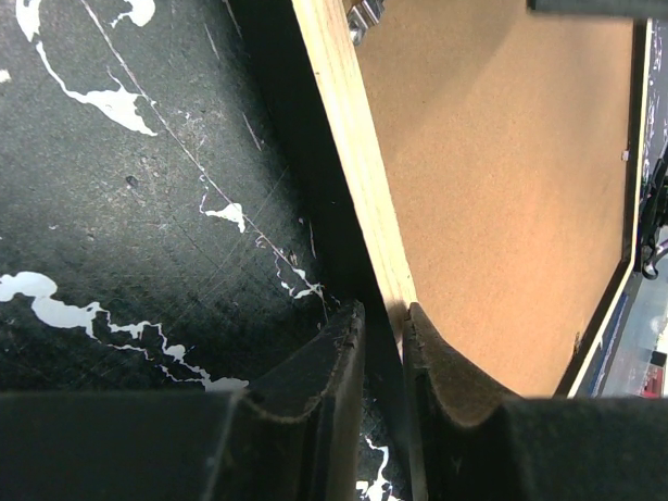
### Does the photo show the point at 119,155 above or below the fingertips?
The point at 119,155 appears above the fingertips in the photo.

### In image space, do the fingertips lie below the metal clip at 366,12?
Yes.

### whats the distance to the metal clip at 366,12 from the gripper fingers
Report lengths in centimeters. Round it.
9 centimeters away.

